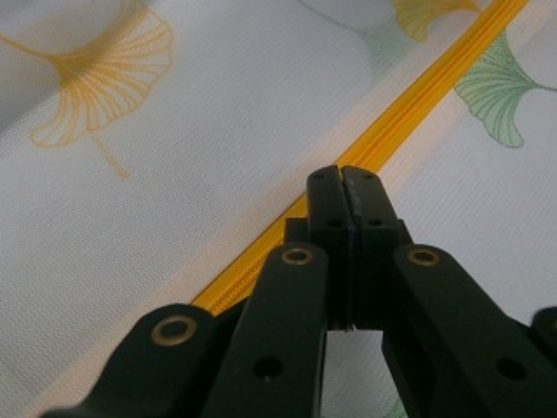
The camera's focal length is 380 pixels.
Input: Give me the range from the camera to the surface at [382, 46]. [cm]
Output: 14.3 centimeters or so.
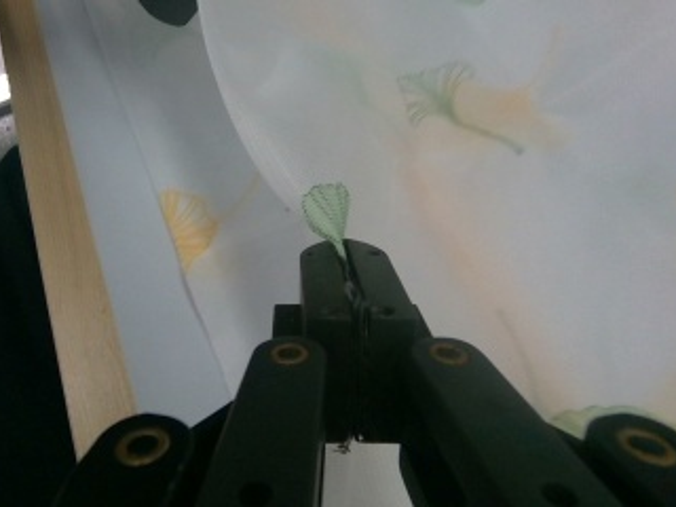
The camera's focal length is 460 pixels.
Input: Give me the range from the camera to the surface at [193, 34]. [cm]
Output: 22.0 centimeters or so.
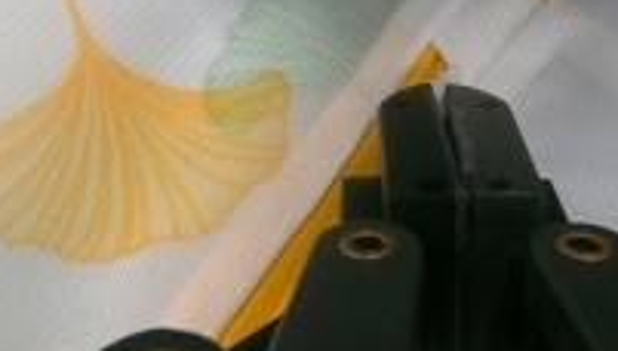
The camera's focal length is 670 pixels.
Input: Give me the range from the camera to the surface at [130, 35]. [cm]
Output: 10.8 centimeters or so.
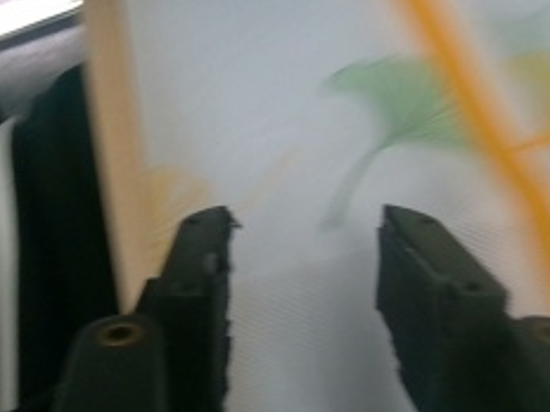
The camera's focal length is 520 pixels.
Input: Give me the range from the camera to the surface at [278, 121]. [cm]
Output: 16.4 centimeters or so.
